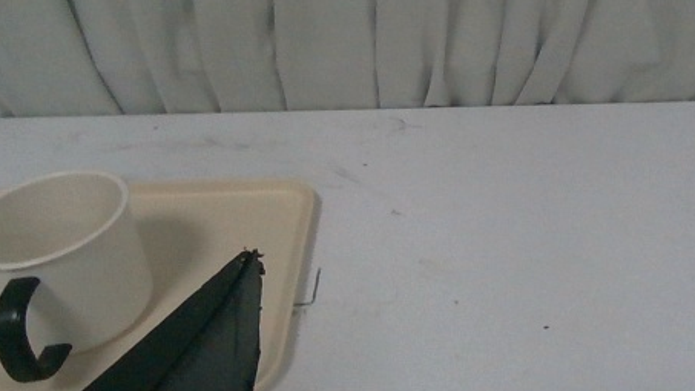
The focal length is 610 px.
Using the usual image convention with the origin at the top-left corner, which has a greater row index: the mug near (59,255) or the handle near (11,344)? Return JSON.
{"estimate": "the handle"}
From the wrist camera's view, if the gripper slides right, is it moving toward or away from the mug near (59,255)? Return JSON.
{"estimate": "away from"}
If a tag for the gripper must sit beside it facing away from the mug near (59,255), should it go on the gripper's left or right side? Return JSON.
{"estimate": "right"}
